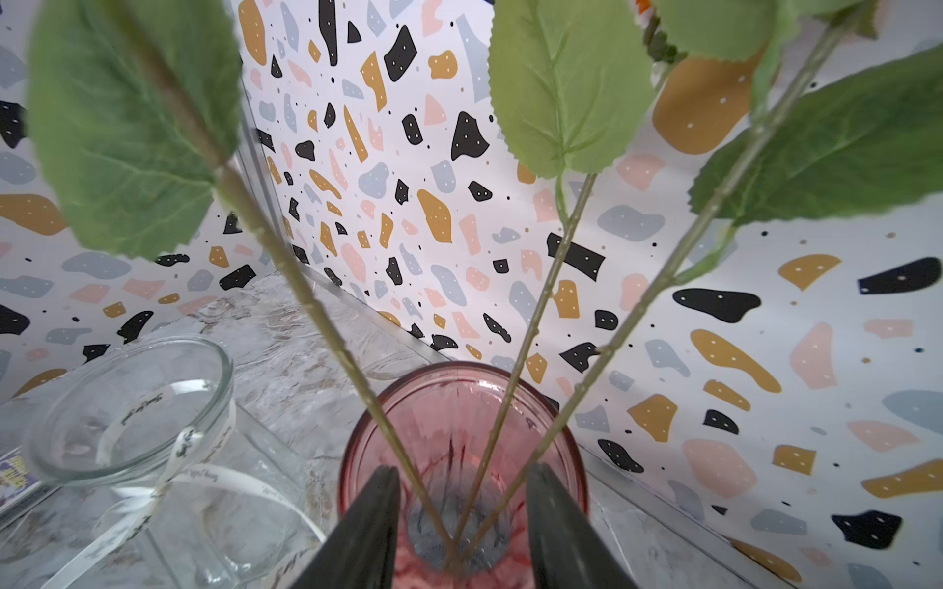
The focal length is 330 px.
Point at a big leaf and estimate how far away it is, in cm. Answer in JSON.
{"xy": [568, 60], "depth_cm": 13.4}
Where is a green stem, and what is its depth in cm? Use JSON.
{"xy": [502, 412], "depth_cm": 16.0}
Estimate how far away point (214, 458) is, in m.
0.200
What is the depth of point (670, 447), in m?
0.326
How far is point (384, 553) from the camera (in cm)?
8.2
